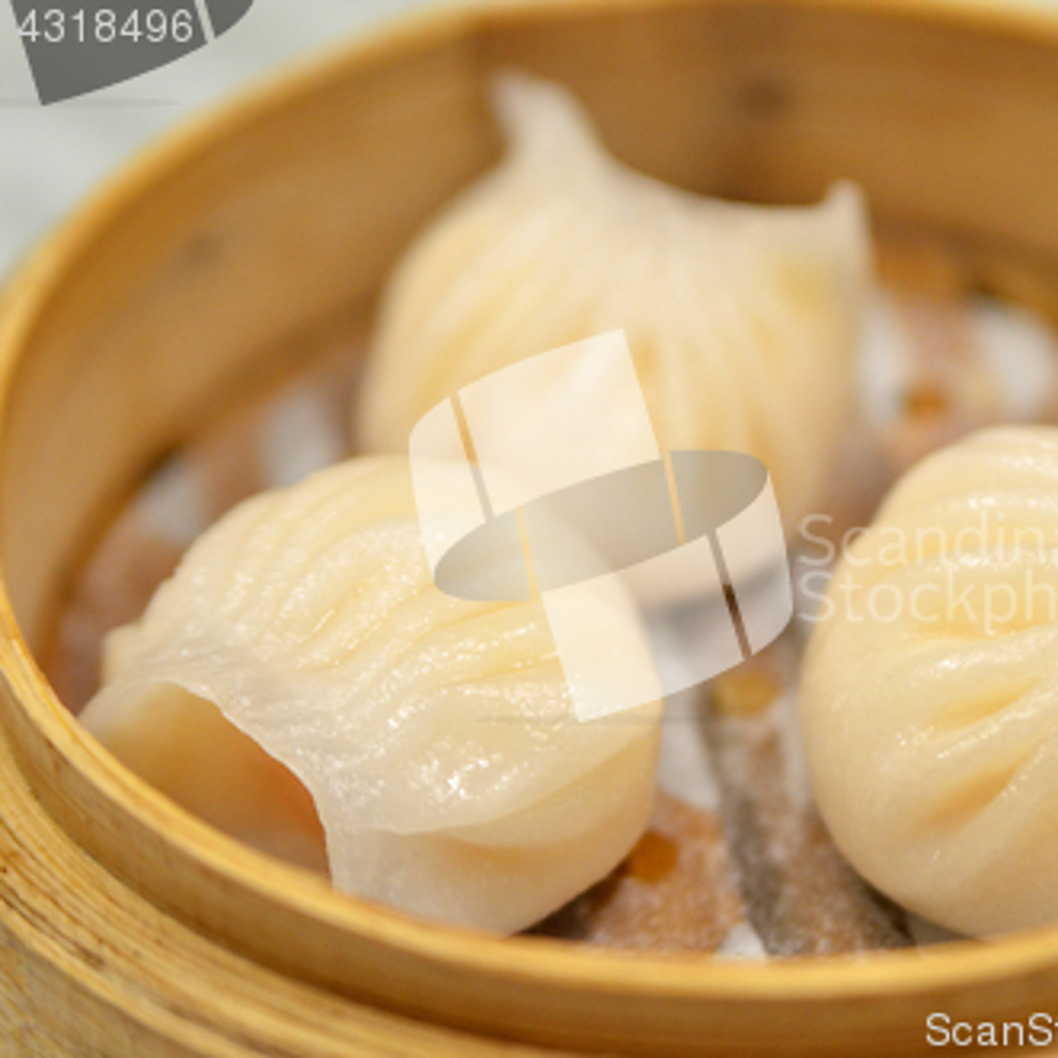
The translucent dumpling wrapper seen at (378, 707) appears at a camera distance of 20.5 cm.
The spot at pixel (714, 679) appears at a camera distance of 24.7 cm.
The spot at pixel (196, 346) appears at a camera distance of 26.7 cm.
